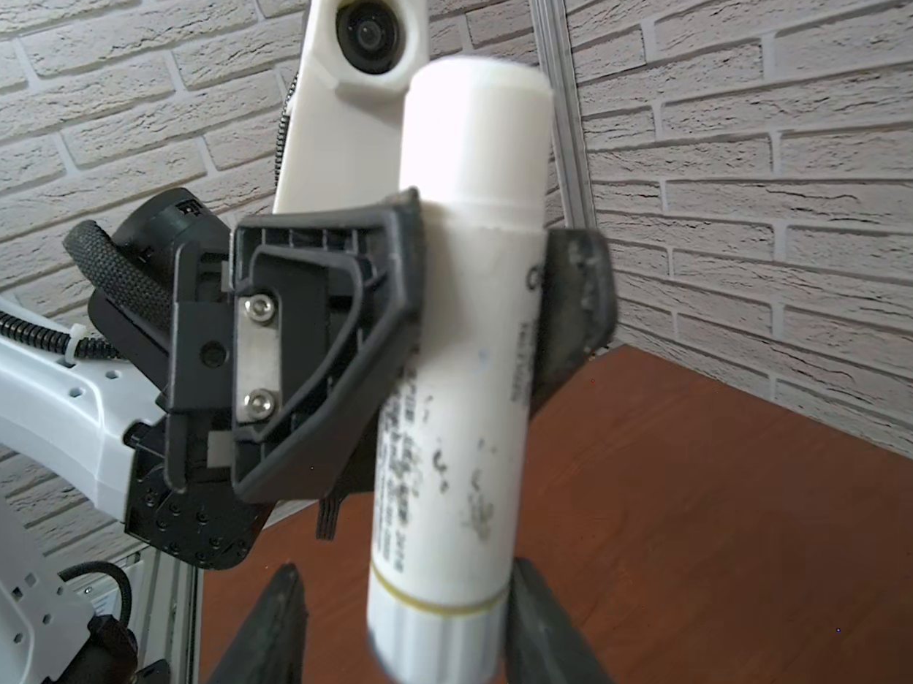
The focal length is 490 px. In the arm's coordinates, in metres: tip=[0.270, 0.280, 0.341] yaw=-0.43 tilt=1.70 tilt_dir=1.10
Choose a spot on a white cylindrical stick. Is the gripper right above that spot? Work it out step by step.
White cylindrical stick: at (461, 372)
Where the gripper would land: (395, 587)
Error right in the picture ≈ 0.023 m
Error up in the picture ≈ -0.009 m (measured parallel to the ground, though from here the point appears above the landing spot)
Picture right, in the arm's axes = (cos(yaw), sin(yaw)) = (cos(-0.43), sin(-0.43)) = (0.909, -0.417)
Picture up, in the arm's axes = (-sin(yaw), cos(yaw)) = (0.417, 0.909)
Move = error right * picture right + error up * picture up = 0.023 * (0.909, -0.417) + (-0.009) * (0.417, 0.909) = (0.017, -0.018) m
Target = tip + move = (0.270, 0.280) + (0.017, -0.018) = (0.287, 0.262) m
Distance to move = sqrt(0.017^2 + (-0.018)^2) = 0.025 m
Lined up (within 0.02 m)? 0.025 >= 0.02, so no
